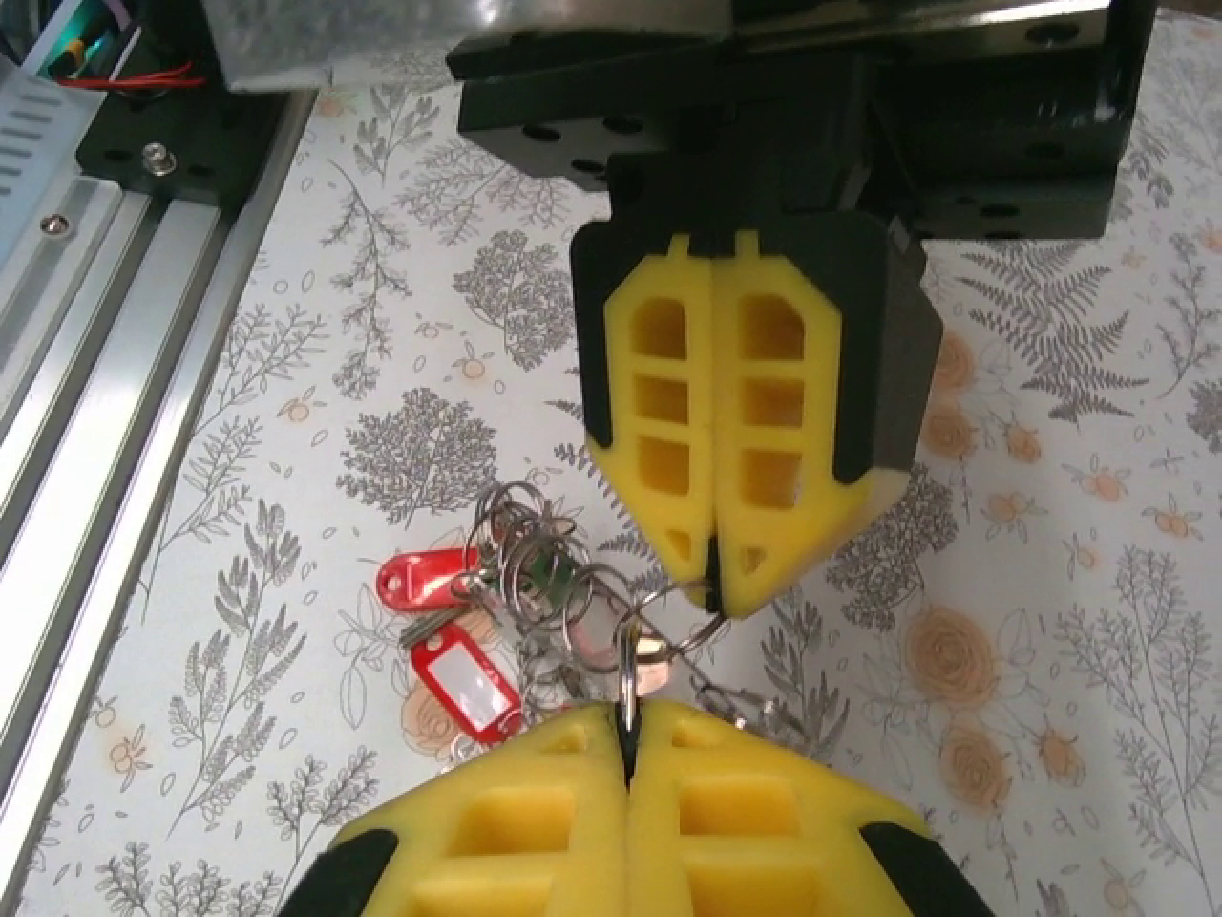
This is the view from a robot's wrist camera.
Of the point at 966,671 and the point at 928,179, the point at 928,179 is higher.
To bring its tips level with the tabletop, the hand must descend 0.180 metres.
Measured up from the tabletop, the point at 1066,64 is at 0.219 metres.
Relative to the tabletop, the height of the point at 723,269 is 0.194 metres.
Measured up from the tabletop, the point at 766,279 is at 0.197 metres.
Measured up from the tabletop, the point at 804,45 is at 0.214 metres.
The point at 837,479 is 0.183 metres above the tabletop.
